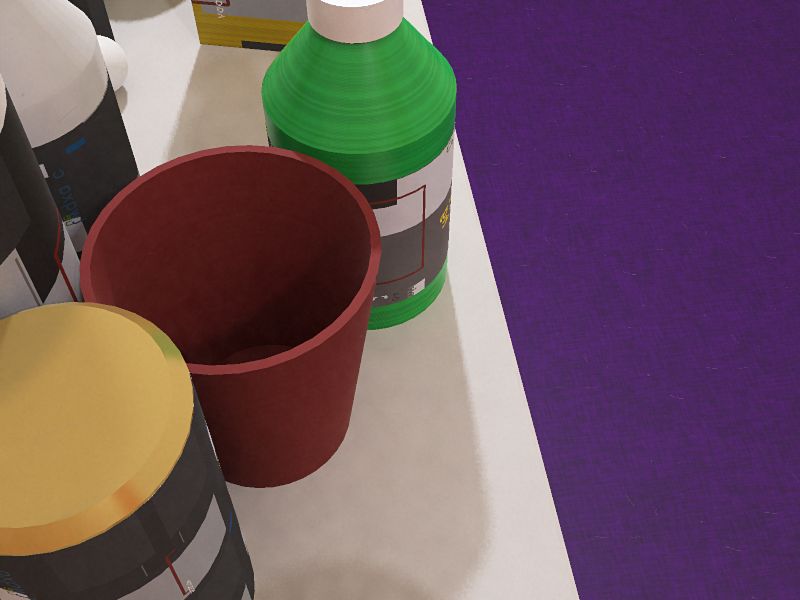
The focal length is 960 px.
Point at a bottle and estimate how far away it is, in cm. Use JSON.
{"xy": [375, 134], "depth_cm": 30.1}
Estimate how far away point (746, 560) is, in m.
1.13
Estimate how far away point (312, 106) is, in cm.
30.1
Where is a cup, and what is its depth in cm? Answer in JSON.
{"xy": [249, 295], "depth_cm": 35.0}
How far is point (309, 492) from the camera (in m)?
0.34
